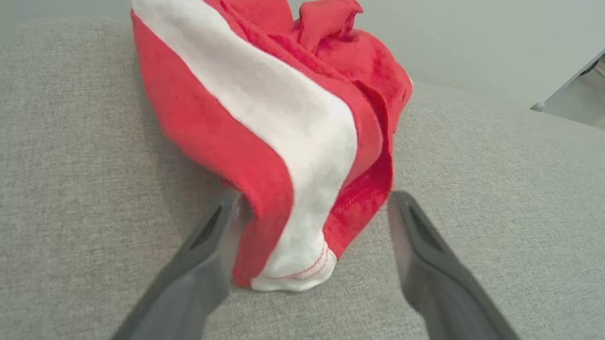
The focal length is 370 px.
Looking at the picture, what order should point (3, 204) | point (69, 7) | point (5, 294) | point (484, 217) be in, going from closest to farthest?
point (5, 294) < point (3, 204) < point (484, 217) < point (69, 7)

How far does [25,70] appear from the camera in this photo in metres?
0.208

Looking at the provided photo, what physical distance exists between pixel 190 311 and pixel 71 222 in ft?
0.355

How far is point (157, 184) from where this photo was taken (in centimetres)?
17.5

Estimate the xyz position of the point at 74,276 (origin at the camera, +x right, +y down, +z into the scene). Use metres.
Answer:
(-0.088, 0.041, 0.138)

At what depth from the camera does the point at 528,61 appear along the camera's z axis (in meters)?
0.866

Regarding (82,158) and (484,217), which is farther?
(484,217)

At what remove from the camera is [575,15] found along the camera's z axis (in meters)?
0.792

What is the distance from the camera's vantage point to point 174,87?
0.150m

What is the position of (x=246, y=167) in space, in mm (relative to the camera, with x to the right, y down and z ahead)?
(-17, -1, 113)

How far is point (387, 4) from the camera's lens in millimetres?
647

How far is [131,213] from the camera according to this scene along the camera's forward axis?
0.161m

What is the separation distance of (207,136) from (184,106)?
22 millimetres

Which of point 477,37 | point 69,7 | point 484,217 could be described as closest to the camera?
point 484,217

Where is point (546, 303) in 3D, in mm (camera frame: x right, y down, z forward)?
(146, 79, 211)

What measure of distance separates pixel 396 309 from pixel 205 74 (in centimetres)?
13.6

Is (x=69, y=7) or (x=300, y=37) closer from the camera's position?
(x=300, y=37)

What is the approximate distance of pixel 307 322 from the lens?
0.153 metres

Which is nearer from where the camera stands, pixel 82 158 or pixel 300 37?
pixel 82 158

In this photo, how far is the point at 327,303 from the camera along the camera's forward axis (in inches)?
6.43

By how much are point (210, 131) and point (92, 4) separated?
502 millimetres

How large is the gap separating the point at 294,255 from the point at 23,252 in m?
0.107

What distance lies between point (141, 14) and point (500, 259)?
0.250m
